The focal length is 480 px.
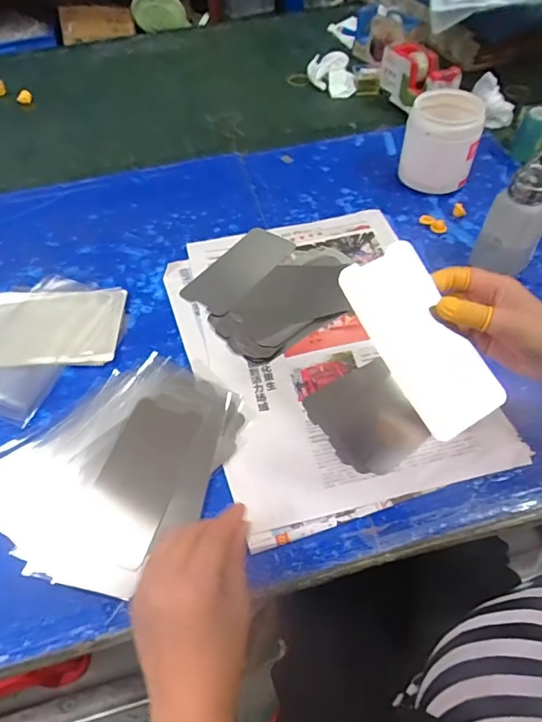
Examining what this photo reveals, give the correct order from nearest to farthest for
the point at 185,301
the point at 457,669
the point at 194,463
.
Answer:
the point at 457,669 < the point at 194,463 < the point at 185,301

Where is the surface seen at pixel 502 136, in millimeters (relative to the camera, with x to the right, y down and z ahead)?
(378, -367, 791)

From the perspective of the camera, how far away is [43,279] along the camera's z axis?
2.000 ft

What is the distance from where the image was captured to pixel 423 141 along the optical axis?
63.5cm

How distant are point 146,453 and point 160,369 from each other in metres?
0.092

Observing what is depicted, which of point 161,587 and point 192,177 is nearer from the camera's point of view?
point 161,587

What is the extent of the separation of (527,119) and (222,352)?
1.818ft

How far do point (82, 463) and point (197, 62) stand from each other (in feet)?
2.701

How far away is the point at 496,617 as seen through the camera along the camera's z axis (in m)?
0.256

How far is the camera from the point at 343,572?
1.321 ft

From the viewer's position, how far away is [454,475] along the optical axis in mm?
439

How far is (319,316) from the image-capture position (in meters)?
0.561

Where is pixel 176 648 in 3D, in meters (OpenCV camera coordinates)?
(-0.056, 0.171, 0.288)

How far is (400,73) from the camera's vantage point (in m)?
0.788

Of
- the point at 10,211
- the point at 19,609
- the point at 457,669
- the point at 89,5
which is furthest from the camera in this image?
the point at 89,5

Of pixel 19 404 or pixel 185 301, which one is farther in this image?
pixel 185 301

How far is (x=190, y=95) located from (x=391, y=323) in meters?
0.698

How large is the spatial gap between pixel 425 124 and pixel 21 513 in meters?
0.641

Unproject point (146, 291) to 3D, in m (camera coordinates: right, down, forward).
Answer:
(-0.155, -0.087, 0.600)

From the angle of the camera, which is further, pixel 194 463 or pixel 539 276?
pixel 539 276

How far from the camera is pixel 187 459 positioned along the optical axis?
1.571 ft

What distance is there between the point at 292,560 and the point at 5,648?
0.234 metres

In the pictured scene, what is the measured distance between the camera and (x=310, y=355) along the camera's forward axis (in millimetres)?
529
